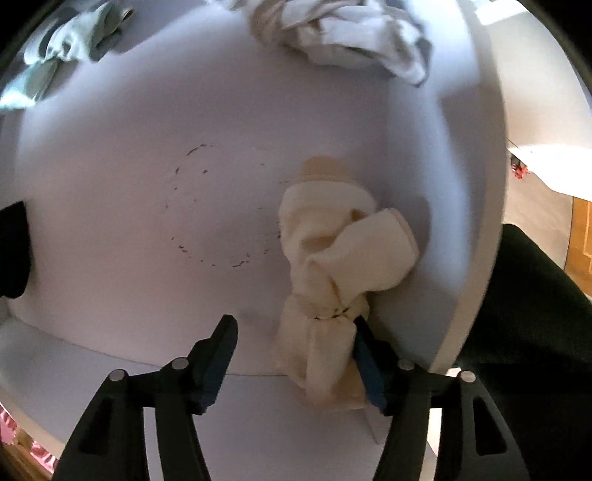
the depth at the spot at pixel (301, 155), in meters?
approximately 0.108m

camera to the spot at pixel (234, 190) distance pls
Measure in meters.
approximately 0.111m

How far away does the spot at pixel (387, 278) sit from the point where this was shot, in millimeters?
approximately 81mm

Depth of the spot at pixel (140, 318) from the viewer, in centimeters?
approximately 12.8cm

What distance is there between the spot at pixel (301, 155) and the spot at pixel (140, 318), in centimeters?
approximately 14.5cm

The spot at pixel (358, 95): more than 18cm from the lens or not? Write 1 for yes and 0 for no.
0

